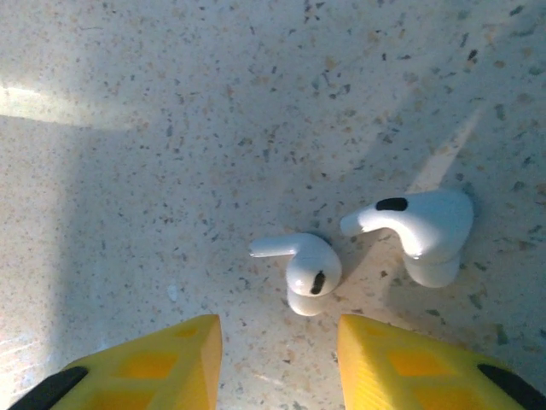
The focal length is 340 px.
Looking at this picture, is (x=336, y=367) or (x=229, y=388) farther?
(x=229, y=388)

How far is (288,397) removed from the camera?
114 mm

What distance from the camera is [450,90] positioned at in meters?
0.08

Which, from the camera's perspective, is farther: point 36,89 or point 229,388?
point 36,89

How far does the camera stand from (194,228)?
138 millimetres

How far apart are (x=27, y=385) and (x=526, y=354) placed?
368 millimetres

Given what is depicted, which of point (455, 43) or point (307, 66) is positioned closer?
point (455, 43)

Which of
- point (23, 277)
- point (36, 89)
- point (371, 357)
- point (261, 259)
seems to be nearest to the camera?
point (371, 357)

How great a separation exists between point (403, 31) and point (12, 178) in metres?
0.32

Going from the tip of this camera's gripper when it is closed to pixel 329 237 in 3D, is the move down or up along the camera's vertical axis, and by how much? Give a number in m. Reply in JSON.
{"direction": "up", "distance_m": 0.026}

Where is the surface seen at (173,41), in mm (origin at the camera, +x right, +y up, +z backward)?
(-42, 69, -138)

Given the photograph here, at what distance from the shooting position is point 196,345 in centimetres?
7.2

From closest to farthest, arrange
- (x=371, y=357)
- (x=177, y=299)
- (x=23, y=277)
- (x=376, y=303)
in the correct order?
(x=371, y=357) < (x=376, y=303) < (x=177, y=299) < (x=23, y=277)

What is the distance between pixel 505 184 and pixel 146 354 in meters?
0.09

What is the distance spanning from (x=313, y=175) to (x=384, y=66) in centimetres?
3.5

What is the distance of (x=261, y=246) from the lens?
0.11m

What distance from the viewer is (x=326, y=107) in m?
0.10

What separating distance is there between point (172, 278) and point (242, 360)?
49 millimetres

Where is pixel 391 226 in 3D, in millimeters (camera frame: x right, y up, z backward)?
(27, -4, -76)

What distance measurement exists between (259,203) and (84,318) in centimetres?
16.6

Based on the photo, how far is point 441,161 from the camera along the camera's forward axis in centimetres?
8.0

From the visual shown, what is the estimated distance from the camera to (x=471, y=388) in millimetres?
57

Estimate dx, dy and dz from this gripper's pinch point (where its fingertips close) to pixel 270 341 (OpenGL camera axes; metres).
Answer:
(-0.003, -0.012, -0.024)

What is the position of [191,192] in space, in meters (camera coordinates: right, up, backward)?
(-0.034, 0.007, -0.137)

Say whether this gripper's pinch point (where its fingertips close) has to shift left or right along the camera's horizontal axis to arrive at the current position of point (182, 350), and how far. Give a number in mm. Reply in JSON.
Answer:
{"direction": "left", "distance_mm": 21}

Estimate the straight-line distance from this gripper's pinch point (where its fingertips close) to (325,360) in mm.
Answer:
22

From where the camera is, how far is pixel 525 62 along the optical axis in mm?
69
